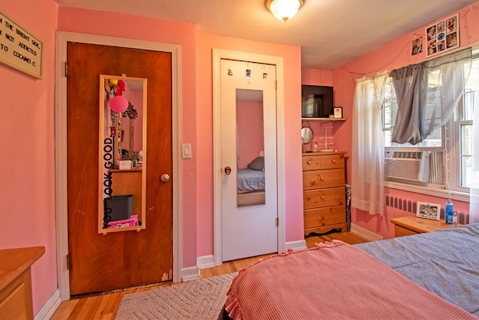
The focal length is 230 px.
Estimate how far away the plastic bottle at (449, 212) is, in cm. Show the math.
Endpoints: (449, 198), (449, 224)
Real span ≈ 21.6 cm
Span in the image = 224 - 198 = 26 px
Depth = focal length * real span / span in the image = 230 * 21.6 / 26 = 191.1 cm
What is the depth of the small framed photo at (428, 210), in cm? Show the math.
Endpoints: (416, 209), (440, 212)
Real span ≈ 22.7 cm
Span in the image = sqrt((440 - 416)^2 + (212 - 209)^2) = 24 px
Depth = focal length * real span / span in the image = 230 * 22.7 / 24 = 217.5 cm
